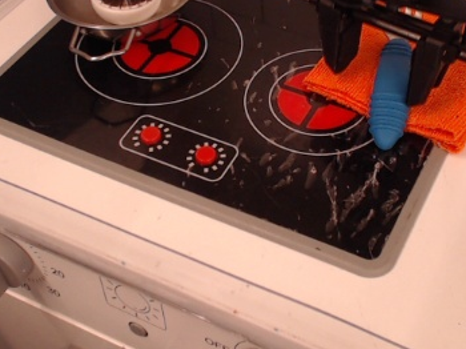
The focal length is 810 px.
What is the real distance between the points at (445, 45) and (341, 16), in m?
0.062
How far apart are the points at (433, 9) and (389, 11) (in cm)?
3.5
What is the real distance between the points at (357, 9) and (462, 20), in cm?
6.5
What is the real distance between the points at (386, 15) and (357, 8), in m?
0.018
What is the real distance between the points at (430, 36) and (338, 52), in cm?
6.4
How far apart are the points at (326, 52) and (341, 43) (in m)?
0.011
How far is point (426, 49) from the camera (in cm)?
43.0
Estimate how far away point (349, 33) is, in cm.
47.4
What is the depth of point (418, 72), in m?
0.442
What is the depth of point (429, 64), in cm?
43.5
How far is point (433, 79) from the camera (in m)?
0.441
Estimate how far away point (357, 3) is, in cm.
45.4
